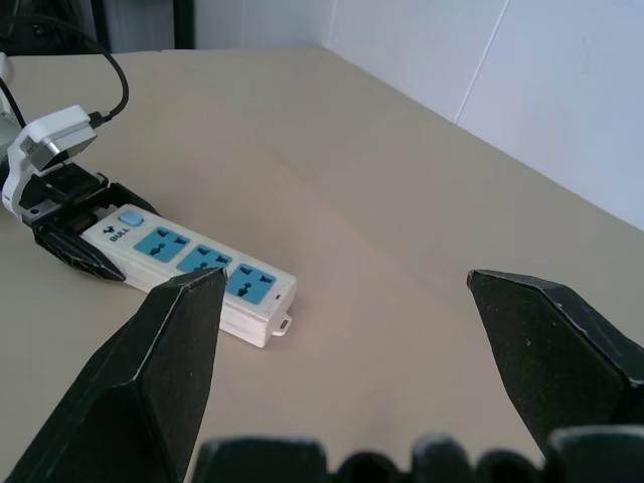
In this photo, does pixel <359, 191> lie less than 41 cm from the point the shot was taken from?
No
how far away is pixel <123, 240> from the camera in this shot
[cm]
32.2 cm
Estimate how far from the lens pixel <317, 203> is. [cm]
47.4 cm
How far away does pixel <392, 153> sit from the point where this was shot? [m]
0.636 m
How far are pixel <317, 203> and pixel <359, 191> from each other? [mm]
70 mm
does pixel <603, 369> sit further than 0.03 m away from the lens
Yes
